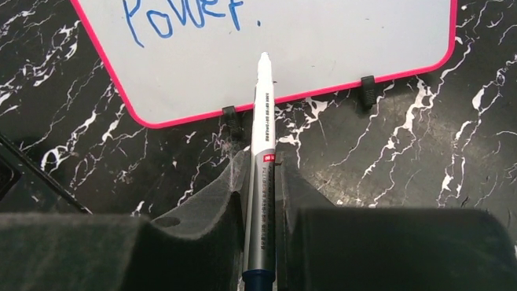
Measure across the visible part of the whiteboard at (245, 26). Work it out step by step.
Real size ≈ 35.1 cm
Edge pixels: (85, 26), (454, 26)
Apparent size = 454 − 85 = 369 px
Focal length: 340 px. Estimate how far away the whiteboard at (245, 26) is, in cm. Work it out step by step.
Depth = focal length × real size / apparent size = 340 × 35.1 / 369 = 32.3 cm
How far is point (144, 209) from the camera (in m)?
0.370
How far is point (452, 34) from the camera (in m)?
0.332
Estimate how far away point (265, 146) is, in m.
0.139
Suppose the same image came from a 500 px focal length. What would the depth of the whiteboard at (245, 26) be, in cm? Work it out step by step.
Depth = focal length × real size / apparent size = 500 × 35.1 / 369 = 47.6 cm
